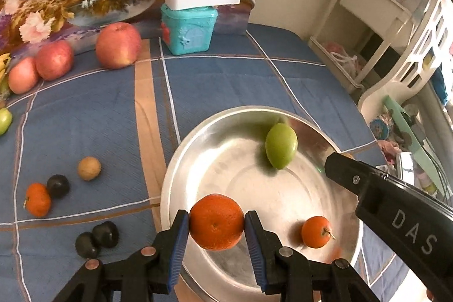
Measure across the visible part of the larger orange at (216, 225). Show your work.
Actual size ≈ 3.9 cm
Edges: (216, 193), (216, 251)
Apparent size = 251 − 193 = 58 px
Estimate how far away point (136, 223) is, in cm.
16.8
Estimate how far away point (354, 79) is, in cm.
36.1
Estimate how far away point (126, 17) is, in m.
0.245
